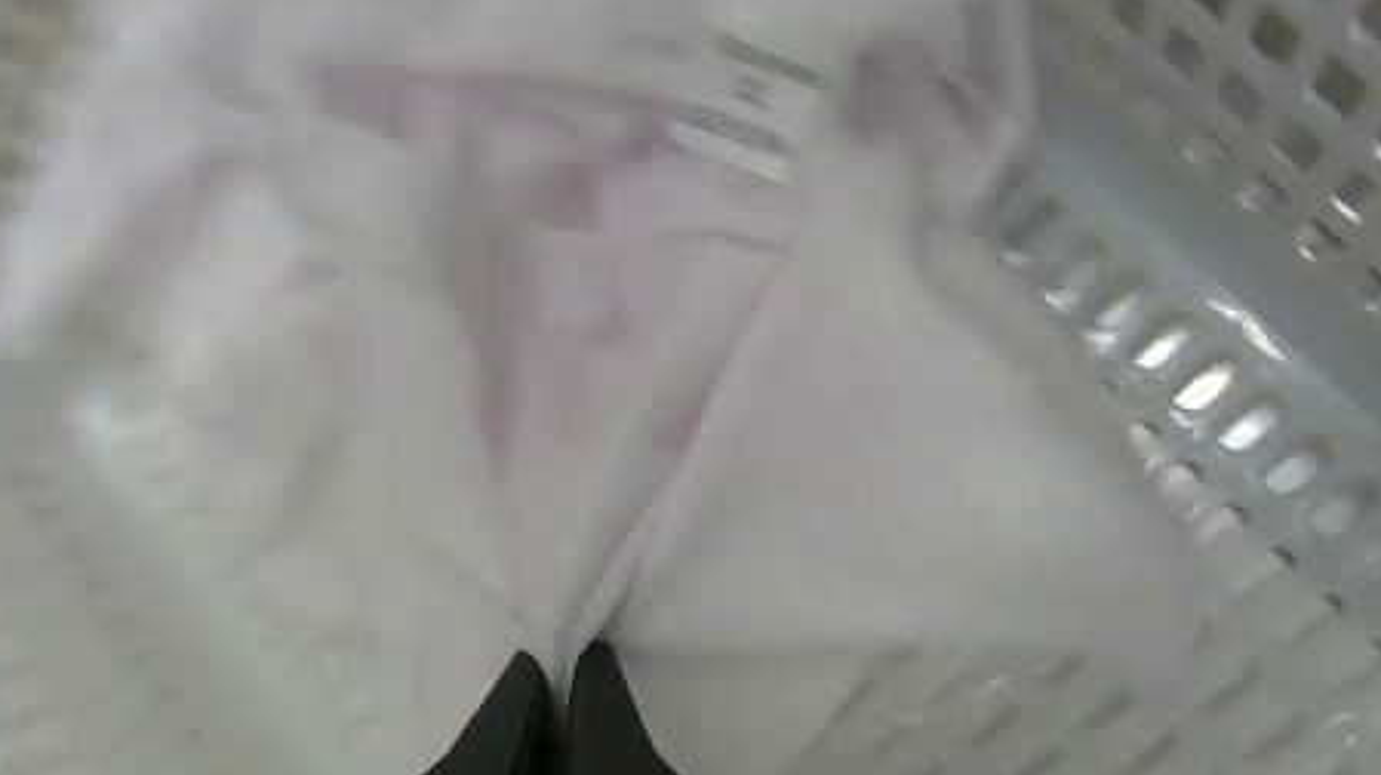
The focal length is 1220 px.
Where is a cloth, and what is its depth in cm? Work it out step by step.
Location: (524, 198)
Edge pixels: (171, 398), (1016, 142)
Apparent span = sqrt((1016 - 171)^2 + (398 - 142)^2) = 883 px
True span: about 16.3 cm
Distance from the camera = focal length * true span / apparent span = 1220 * 16.3 / 883 = 22.5 cm
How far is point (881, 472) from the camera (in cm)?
18.4
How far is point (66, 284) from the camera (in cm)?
23.6
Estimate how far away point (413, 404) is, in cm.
21.6
